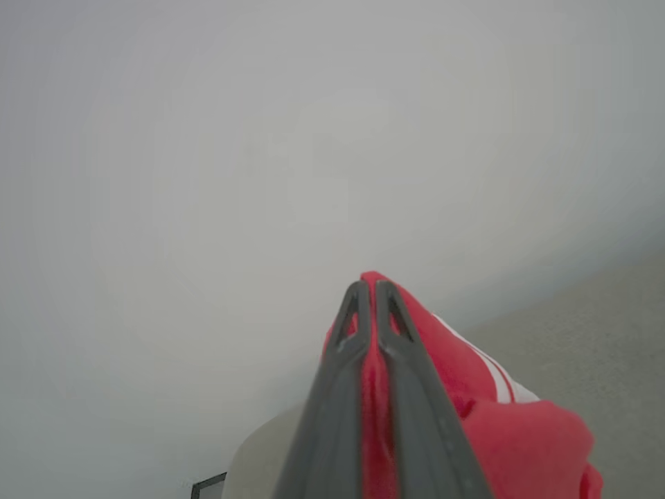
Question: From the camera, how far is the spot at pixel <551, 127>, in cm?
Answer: 40.6 cm

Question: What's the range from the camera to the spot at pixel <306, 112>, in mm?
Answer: 384 mm

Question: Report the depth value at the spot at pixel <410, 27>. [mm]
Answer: 339 mm

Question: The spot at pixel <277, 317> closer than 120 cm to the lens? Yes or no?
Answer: yes

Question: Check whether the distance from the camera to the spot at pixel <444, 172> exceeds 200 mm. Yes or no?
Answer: yes

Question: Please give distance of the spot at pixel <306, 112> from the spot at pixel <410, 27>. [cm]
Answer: 14.3 cm

